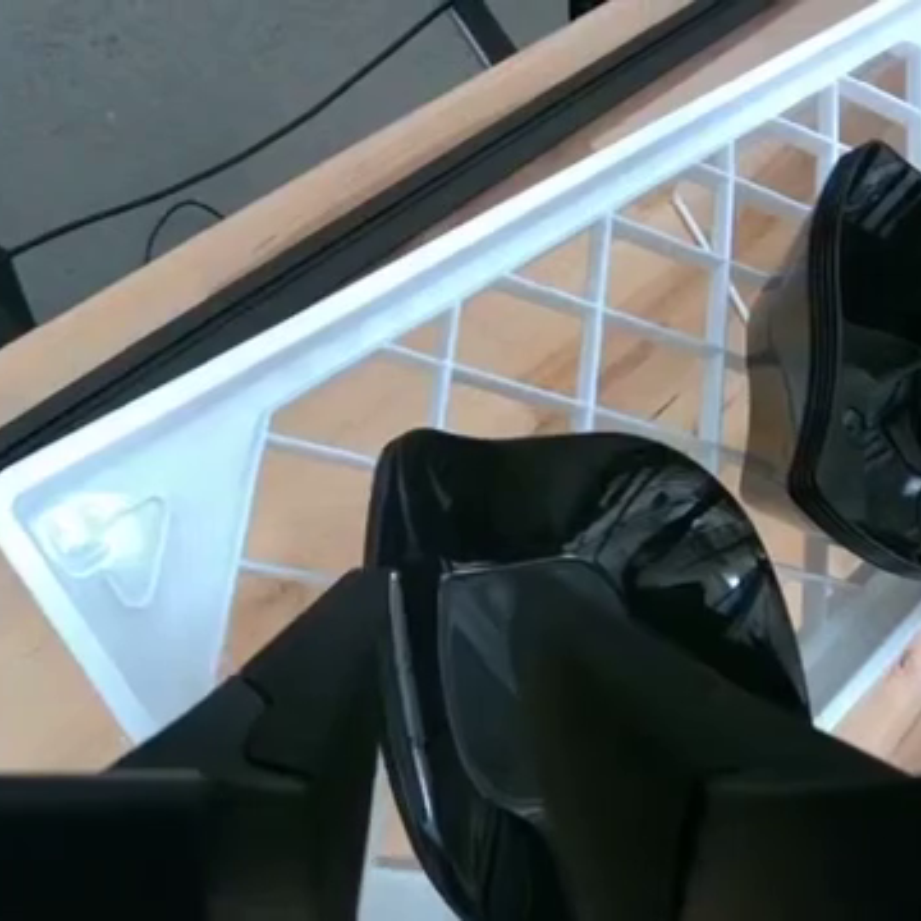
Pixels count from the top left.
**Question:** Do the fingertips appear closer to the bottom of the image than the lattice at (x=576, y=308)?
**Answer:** yes

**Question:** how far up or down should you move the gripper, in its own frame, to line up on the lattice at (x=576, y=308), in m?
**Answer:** up by 0.024

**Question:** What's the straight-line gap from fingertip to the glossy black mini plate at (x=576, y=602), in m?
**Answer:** 0.020

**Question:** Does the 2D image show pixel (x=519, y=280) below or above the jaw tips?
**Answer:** above

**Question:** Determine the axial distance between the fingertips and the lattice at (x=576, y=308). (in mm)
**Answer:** 99

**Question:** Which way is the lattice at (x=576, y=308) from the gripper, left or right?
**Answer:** right

